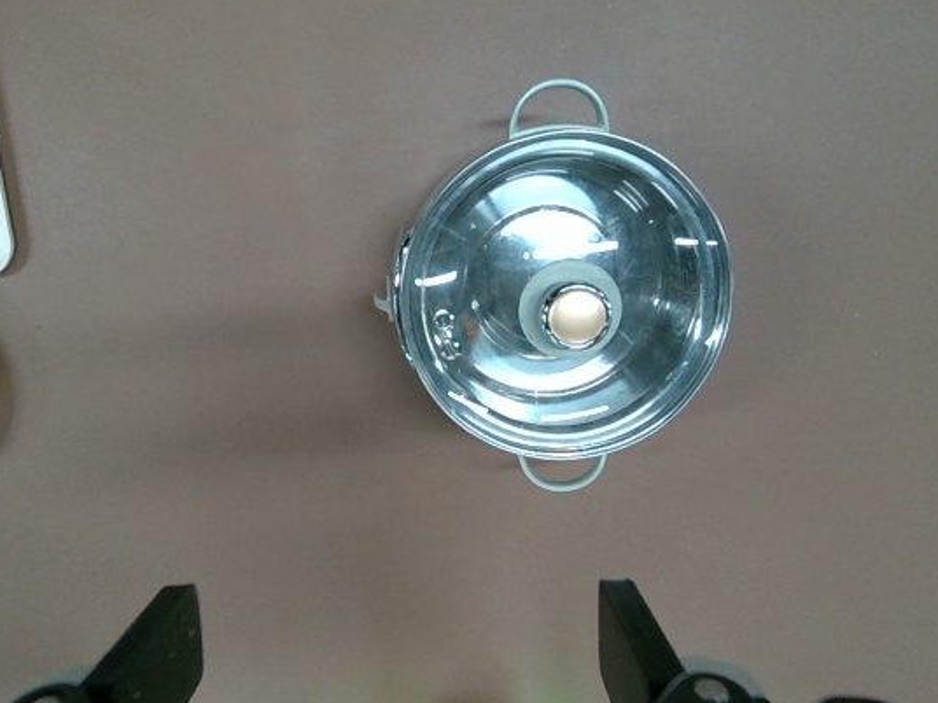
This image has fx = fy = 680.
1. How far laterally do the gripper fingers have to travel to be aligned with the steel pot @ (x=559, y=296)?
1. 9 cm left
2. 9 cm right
2
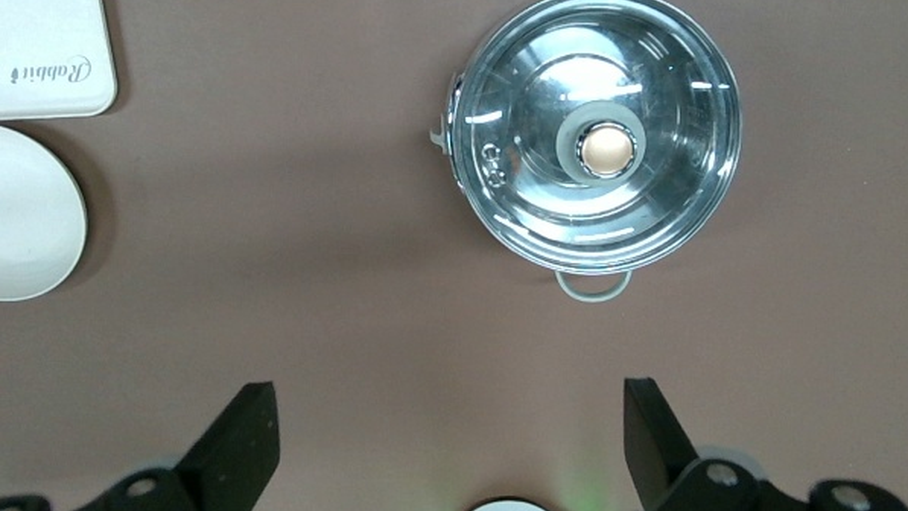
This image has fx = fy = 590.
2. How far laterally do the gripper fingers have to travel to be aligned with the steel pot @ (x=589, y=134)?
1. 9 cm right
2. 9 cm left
1
